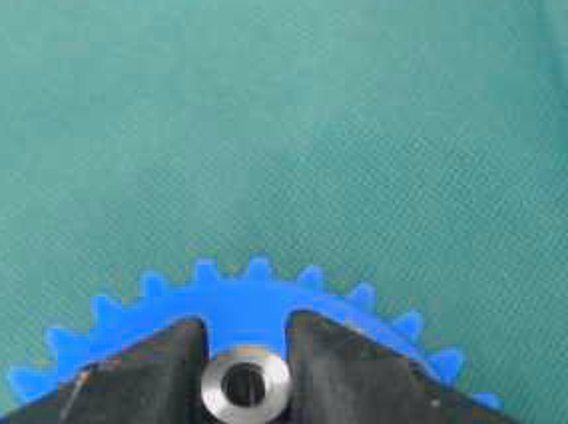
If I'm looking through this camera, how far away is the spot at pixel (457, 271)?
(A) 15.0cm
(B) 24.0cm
(B) 24.0cm

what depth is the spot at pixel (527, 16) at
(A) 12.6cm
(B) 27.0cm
(B) 27.0cm

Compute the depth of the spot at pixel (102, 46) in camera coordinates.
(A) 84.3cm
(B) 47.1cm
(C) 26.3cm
(C) 26.3cm

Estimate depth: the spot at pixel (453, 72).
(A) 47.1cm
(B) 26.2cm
(B) 26.2cm

